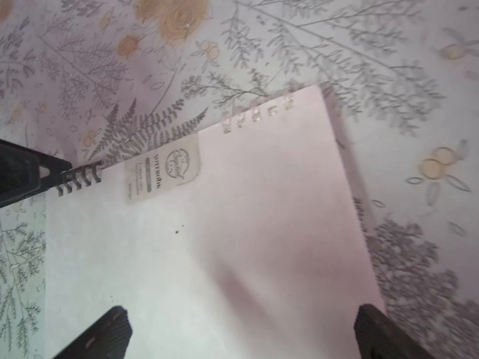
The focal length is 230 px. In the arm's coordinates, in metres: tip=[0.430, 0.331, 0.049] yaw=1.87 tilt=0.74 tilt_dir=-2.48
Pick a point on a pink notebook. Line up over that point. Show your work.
Pink notebook: at (254, 207)
Spot straight below the gripper: (262, 300)
Offset right in the picture ≈ -0.004 m
Offset up in the picture ≈ 0.048 m
Picture right, in the arm's axes = (cos(yaw), sin(yaw)) = (cos(1.87), sin(1.87)) = (-0.295, 0.956)
Picture up, in the arm's axes = (-sin(yaw), cos(yaw)) = (-0.956, -0.295)
Move = offset right * picture right + offset up * picture up = -0.004 * (-0.295, 0.956) + 0.048 * (-0.956, -0.295) = (-0.045, -0.018) m
Goal = tip + move = (0.430, 0.331) + (-0.045, -0.018) = (0.385, 0.313) m
Distance to move = sqrt((-0.045)^2 + (-0.018)^2) = 0.048 m
Lined up already (within 0.02 m)? 0.048 >= 0.02, so no
